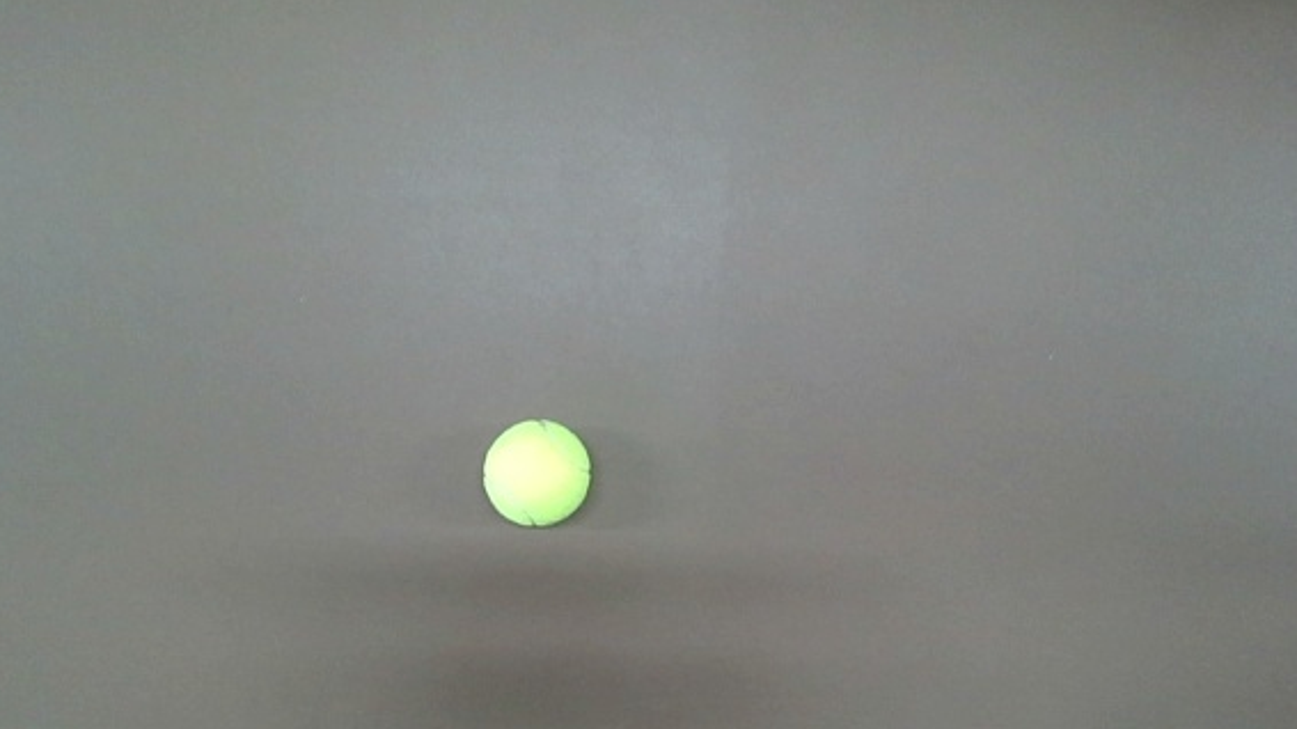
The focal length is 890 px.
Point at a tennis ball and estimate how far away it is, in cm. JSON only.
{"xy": [539, 471], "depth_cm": 53.6}
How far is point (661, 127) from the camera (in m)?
0.563
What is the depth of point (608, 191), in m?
0.567
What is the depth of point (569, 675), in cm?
60.2
